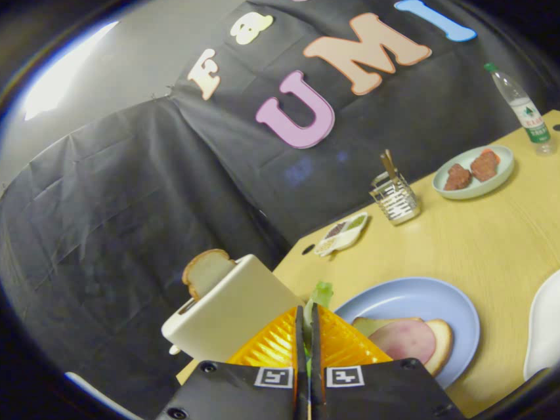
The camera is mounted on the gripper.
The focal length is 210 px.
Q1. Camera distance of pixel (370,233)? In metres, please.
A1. 0.494 meters

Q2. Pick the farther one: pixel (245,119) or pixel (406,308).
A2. pixel (245,119)

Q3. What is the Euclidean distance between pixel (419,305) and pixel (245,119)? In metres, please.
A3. 1.026 meters

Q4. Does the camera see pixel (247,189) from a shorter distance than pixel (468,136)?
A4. no

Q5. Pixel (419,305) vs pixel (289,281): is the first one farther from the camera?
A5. no

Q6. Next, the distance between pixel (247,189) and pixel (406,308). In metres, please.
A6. 0.963 meters

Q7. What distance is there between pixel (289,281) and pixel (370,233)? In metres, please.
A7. 0.268 meters

